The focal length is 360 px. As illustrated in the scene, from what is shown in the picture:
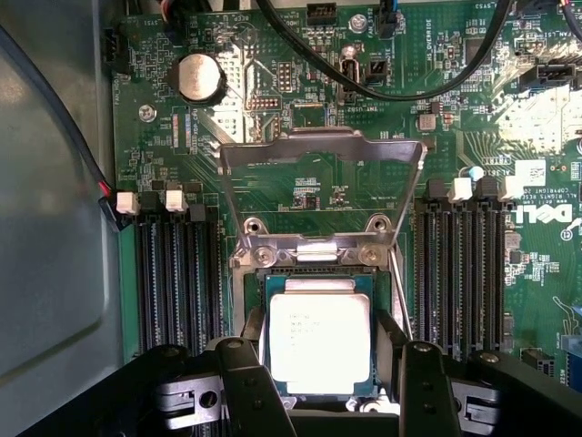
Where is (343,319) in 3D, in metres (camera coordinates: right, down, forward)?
(0.021, 0.038, 0.142)

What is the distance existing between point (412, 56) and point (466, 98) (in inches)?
1.17

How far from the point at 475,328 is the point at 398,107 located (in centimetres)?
10.3

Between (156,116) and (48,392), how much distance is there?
0.116m

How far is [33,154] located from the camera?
0.117 metres

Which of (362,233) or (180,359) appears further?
(362,233)

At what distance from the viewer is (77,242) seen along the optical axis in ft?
0.458

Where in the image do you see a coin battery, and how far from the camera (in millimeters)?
[201, 76], 155 millimeters

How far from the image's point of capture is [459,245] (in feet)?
0.512

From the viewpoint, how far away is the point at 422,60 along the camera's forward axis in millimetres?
155

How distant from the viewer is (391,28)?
14.8 cm

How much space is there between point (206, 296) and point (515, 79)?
6.51 inches

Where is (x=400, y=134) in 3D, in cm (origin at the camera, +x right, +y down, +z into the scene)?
(4.8, -3.9, 15.7)

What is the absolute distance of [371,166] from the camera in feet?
0.519

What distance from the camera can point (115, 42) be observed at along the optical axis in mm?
150

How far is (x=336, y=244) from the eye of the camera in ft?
0.501

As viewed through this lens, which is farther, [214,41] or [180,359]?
[214,41]

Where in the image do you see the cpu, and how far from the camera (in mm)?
(319,341), 143 mm

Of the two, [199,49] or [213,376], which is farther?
[199,49]
